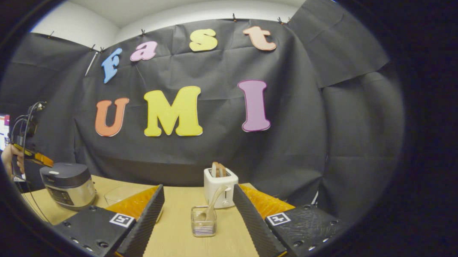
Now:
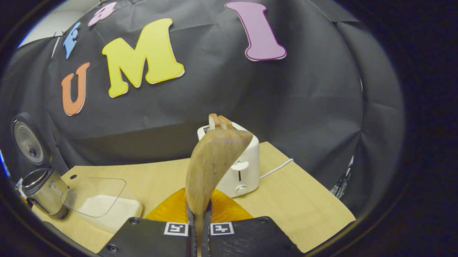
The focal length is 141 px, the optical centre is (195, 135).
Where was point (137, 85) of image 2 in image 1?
[168, 133]
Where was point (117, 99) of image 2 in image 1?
[150, 138]
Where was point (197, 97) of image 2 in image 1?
[207, 149]
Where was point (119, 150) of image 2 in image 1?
[140, 174]
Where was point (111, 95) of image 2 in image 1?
[146, 134]
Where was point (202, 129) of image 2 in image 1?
[207, 170]
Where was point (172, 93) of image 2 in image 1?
[191, 144]
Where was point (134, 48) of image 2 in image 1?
[170, 104]
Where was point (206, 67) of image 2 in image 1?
[216, 131]
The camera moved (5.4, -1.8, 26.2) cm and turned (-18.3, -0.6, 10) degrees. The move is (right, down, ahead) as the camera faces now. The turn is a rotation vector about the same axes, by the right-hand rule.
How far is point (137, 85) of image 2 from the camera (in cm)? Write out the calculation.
Same point in image 1: (168, 133)
Lens distortion: too large to triangulate
Depth by eye ≈ 45.7 cm
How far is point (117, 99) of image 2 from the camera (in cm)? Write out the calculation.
Same point in image 1: (150, 138)
Lens distortion: too large to triangulate
Depth by eye ≈ 49.3 cm
